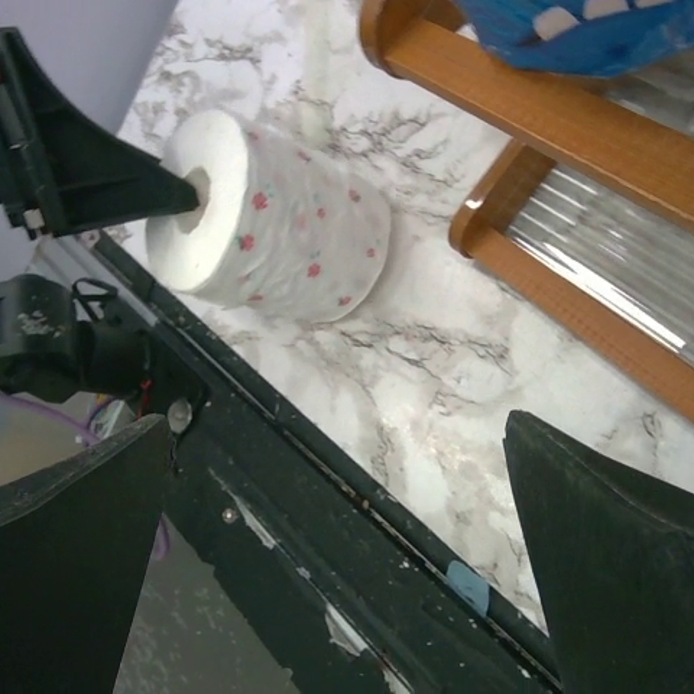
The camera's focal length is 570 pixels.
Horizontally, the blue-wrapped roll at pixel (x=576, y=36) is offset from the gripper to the right.
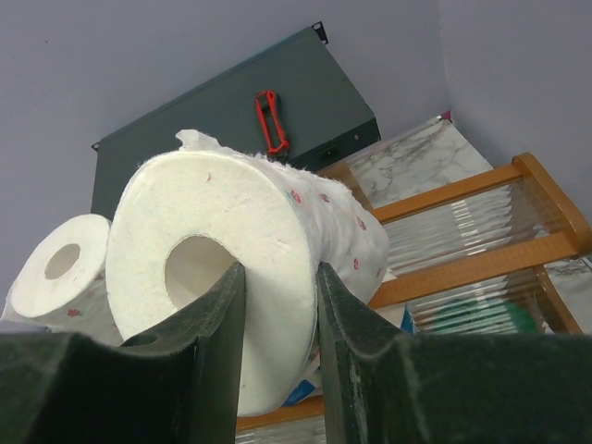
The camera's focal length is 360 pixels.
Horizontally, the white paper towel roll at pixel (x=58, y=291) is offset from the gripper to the left.
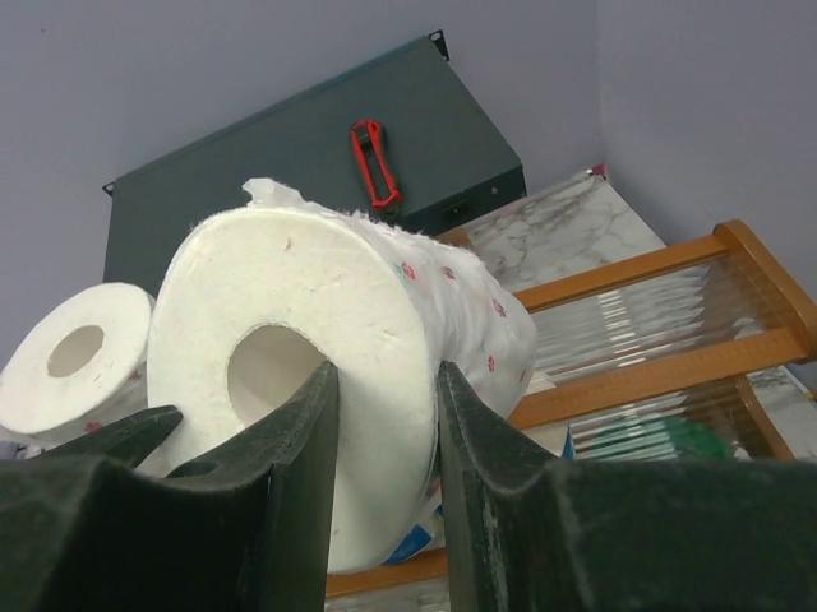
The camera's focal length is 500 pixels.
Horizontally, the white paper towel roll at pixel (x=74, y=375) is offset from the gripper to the left.
